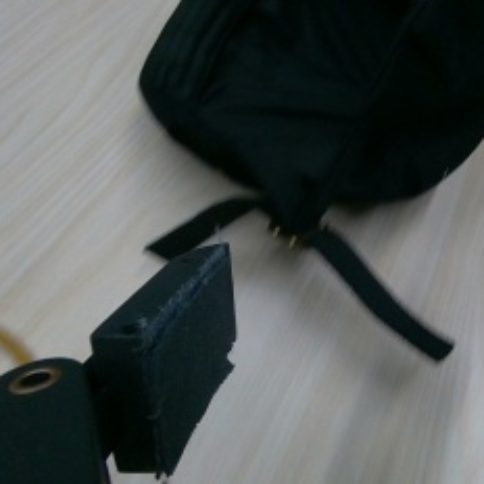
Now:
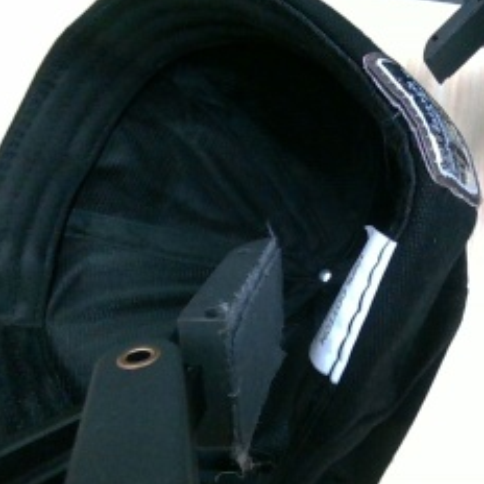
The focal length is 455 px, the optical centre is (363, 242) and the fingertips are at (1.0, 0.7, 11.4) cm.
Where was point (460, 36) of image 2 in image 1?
out of view
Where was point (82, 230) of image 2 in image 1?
[235, 54]
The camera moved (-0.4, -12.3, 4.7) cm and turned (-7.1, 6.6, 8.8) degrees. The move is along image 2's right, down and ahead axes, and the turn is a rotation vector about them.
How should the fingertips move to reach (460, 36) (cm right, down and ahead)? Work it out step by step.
In image 1: out of view, so can't triangulate
Depth ≈ 22.3 cm
Right of the camera = (x - centre x) · depth / focal length = (460 - 363) · 22.3 / 455 = 4.8 cm
Down from the camera = (y - centre y) · depth / focal length = (36 - 242) · 22.3 / 455 = -10.1 cm
From the fingertips = (right, down, depth) - fingertips = (4.8, -10.1, 22.3) - (1.0, 0.7, 11.4) = (3.8, -10.8, 10.9) cm
Between the fingers? no
